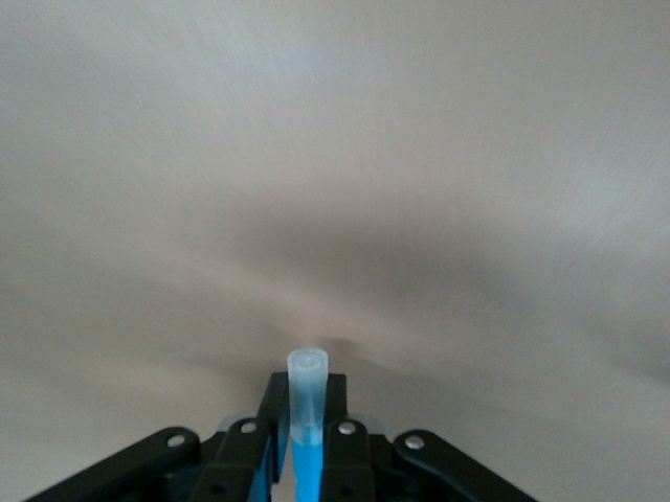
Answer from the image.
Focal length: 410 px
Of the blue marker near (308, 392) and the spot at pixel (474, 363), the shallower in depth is the blue marker near (308, 392).
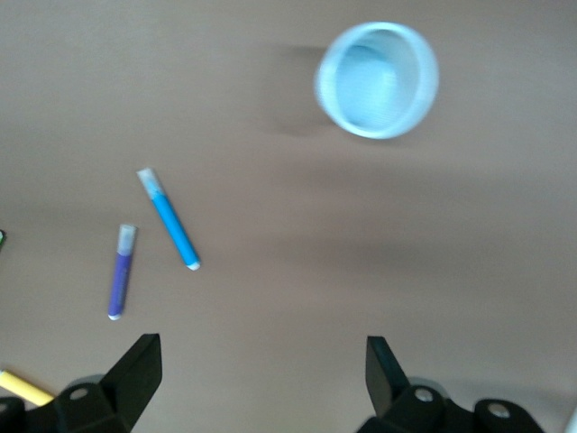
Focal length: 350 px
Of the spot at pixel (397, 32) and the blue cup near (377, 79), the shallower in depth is the spot at pixel (397, 32).
